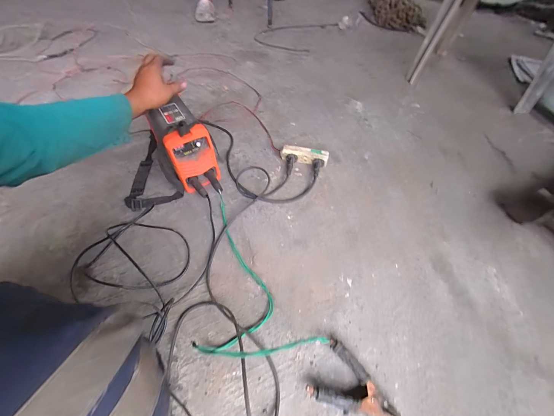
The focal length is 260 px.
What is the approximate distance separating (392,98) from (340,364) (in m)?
0.966

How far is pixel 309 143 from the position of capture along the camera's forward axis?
0.820 metres

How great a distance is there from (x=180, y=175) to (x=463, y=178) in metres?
0.781

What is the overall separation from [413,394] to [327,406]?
0.149 meters

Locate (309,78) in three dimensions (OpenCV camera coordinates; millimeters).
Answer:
(141, -553, 1099)

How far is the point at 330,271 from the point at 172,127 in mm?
475

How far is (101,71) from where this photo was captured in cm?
110.1

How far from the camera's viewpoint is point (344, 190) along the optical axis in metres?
0.717

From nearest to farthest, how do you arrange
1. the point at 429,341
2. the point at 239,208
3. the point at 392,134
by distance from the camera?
the point at 429,341, the point at 239,208, the point at 392,134

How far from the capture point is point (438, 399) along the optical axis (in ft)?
1.409

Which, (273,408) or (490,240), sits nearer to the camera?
(273,408)

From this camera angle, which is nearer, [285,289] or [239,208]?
[285,289]

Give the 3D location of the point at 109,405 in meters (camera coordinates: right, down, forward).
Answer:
(-0.085, 0.100, 0.130)

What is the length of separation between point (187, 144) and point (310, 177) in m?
0.335

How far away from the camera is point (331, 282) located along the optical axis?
0.547 meters

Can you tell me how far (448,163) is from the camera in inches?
30.59

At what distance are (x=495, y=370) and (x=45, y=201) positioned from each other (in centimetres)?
104.2

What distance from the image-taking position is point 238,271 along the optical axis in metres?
0.558

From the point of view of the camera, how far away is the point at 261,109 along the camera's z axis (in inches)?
36.42

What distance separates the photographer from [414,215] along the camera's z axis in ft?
2.158

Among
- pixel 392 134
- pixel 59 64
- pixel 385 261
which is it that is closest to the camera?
pixel 385 261

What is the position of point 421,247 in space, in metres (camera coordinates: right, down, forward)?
(0.340, 0.092, 0.605)

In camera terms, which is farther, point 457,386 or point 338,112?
point 338,112
